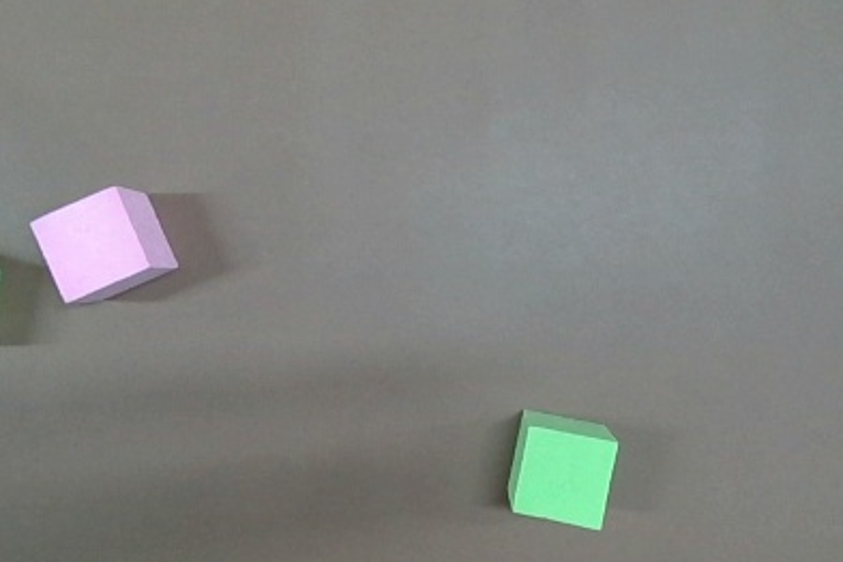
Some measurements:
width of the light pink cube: 75mm.
